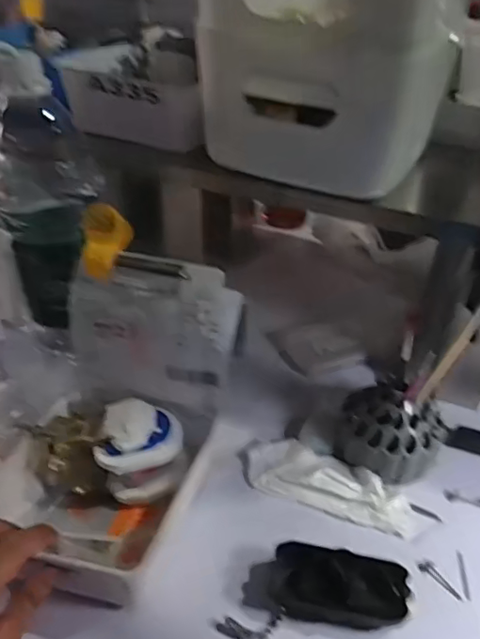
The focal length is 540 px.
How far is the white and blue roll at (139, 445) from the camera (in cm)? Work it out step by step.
Opposite edges: (133, 397), (133, 505)
Physical size ≈ 9.5 cm
Apparent size = 505 − 397 = 108 px
Depth = focal length × physical size / apparent size = 540 × 9.5 / 108 = 47.5 cm
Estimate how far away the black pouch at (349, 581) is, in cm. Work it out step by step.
Opposite edges: (275, 572), (411, 593)
Physical size ≈ 11.0 cm
Apparent size = √((411 − 275)² + (593 − 572)²) = 138 px
Depth = focal length × physical size / apparent size = 540 × 11.0 / 138 = 43.0 cm
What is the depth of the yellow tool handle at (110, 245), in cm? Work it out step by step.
Opposite edges: (102, 202), (102, 279)
Physical size ≈ 6.6 cm
Apparent size = 279 − 202 = 77 px
Depth = focal length × physical size / apparent size = 540 × 6.6 / 77 = 46.3 cm
